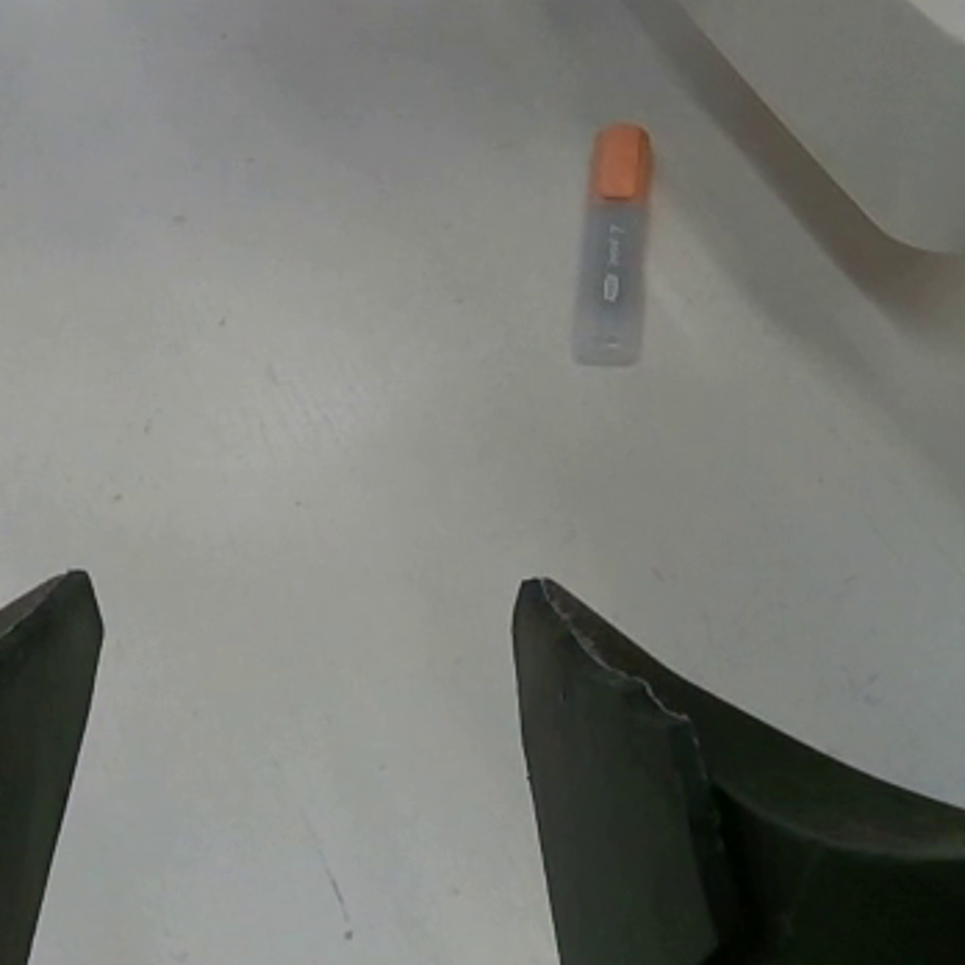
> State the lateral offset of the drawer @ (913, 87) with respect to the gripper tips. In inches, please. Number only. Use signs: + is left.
-6.5
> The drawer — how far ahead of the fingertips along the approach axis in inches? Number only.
7.9
